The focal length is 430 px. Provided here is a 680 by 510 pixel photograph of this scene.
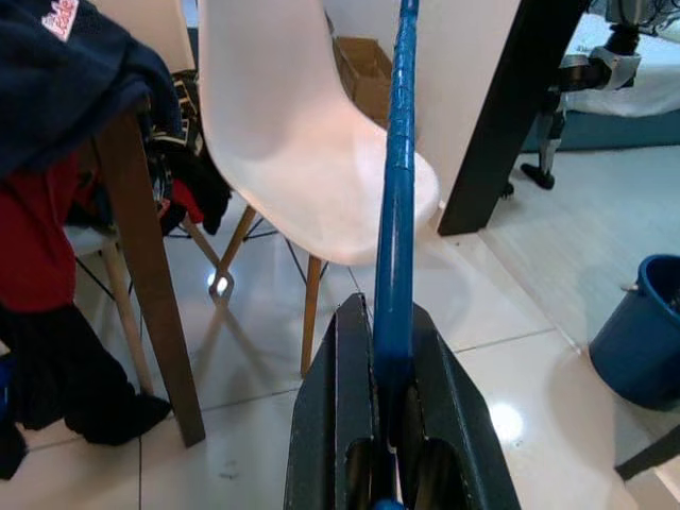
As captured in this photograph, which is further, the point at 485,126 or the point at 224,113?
the point at 485,126

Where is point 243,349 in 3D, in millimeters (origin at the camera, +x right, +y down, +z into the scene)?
(-227, 237, 1020)

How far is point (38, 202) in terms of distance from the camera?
349 millimetres

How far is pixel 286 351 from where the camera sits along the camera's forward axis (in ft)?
3.37

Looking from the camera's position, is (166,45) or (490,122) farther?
(490,122)

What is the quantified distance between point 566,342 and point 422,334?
4.148 feet

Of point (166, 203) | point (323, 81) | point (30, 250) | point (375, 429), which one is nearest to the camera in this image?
point (375, 429)

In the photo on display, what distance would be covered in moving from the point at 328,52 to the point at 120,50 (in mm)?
644

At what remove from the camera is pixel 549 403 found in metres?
1.03

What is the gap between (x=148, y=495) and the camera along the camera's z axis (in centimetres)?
79.2

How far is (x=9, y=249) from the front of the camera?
356 millimetres

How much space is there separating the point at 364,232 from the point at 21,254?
1.663 ft

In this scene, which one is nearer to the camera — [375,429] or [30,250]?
[375,429]

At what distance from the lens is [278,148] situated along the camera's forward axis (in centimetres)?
92.0

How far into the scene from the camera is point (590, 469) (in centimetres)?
92.1

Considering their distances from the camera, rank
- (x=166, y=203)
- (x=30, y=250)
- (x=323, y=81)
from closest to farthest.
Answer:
(x=30, y=250) < (x=166, y=203) < (x=323, y=81)

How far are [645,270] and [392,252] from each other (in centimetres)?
119.8

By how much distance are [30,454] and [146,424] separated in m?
0.21

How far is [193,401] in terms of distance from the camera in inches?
29.64

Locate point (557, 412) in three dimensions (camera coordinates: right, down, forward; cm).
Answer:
(51.9, 38.8, 101.0)

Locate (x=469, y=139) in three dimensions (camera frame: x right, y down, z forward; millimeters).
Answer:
(351, -297, 1154)

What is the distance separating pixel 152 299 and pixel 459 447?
0.56m

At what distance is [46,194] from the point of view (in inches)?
13.81
